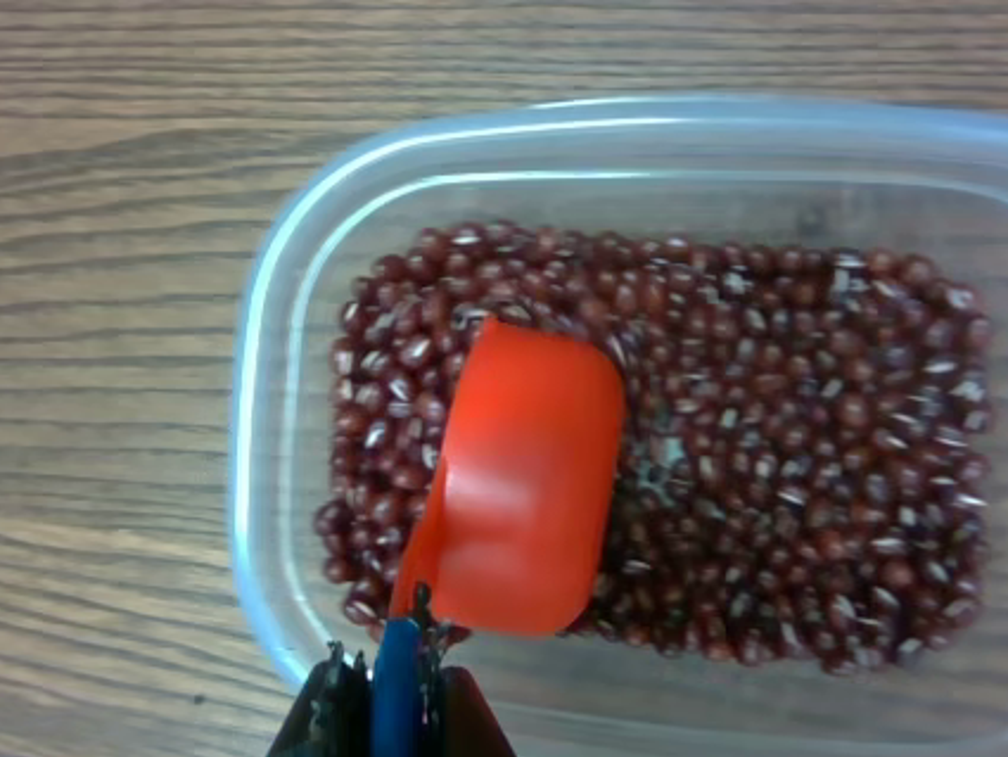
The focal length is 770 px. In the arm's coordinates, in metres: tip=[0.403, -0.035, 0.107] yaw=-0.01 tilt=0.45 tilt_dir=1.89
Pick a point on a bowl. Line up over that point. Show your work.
Bowl: pixel (968, 739)
Spot straight below the gripper: (455, 611)
Gap right in the picture ≈ 0.119 m
Gap up in the picture ≈ -0.042 m
Picture right, in the arm's axes = (cos(yaw), sin(yaw)) = (cos(-0.01), sin(-0.01)) = (1.000, -0.010)
Picture up, in the arm's axes = (-sin(yaw), cos(yaw)) = (0.010, 1.000)
Move = gap right × picture right + gap up × picture up = 0.119 × (1.000, -0.010) + (-0.042) × (0.010, 1.000) = (0.119, -0.043) m
Target = tip + move = (0.403, -0.035) + (0.119, -0.043) = (0.522, -0.078) m
Distance to move = √(0.119² + (-0.043)²) = 0.127 m
Lined up already (within 0.02 m)? 0.127 ≥ 0.02, so no
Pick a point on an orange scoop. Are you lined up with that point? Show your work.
Orange scoop: pixel (504, 549)
Spot straight below the gripper: (455, 611)
Gap right in the picture ≈ 0.009 m
Gap up in the picture ≈ 0.011 m
Picture right, in the arm's axes = (cos(yaw), sin(yaw)) = (cos(-0.01), sin(-0.01)) = (1.000, -0.010)
Picture up, in the arm's axes = (-sin(yaw), cos(yaw)) = (0.010, 1.000)
Move = gap right × picture right + gap up × picture up = 0.009 × (1.000, -0.010) + 0.011 × (0.010, 1.000) = (0.009, 0.011) m
Target = tip + move = (0.403, -0.035) + (0.009, 0.011) = (0.412, -0.024) m
Distance to move = √(0.009² + 0.011²) = 0.014 m
Lined up (within 0.02 m)? 0.014 < 0.02, so yes
